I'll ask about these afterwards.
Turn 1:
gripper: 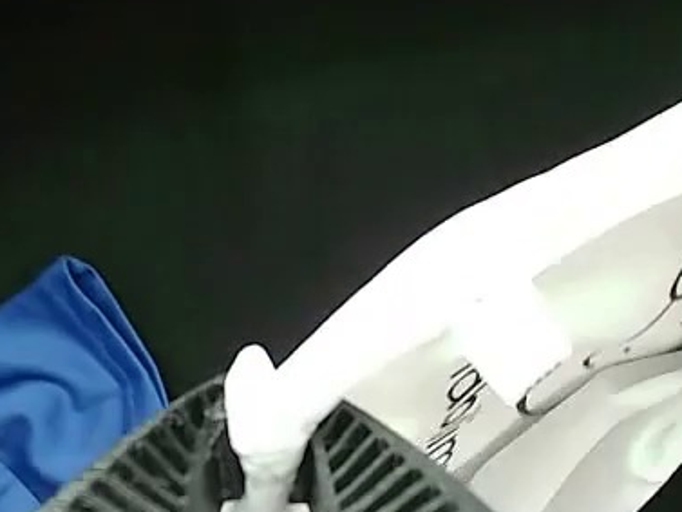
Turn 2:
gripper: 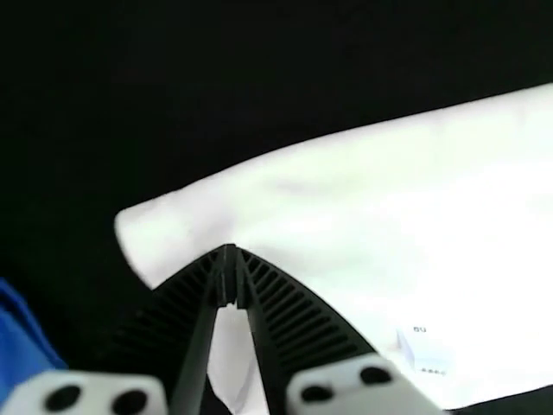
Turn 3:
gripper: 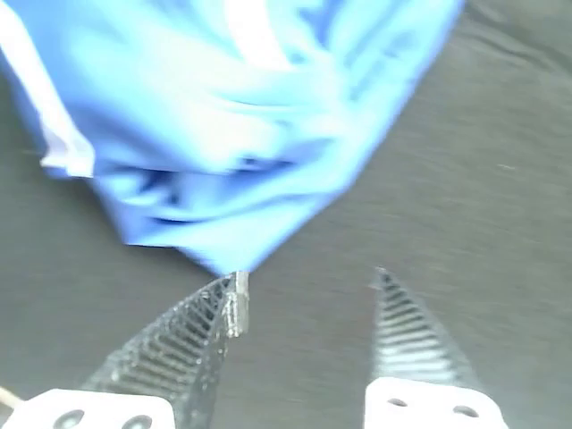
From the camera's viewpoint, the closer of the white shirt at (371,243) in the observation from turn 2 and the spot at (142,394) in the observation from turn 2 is the spot at (142,394) in the observation from turn 2.
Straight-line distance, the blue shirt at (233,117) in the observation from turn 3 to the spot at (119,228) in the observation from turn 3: 4.0 inches.
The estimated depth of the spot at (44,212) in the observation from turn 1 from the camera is 13.8 inches.
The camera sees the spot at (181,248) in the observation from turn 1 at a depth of 13.2 inches.
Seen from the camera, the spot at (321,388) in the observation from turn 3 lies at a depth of 9.2 inches.
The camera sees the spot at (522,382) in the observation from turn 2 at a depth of 6.9 inches.
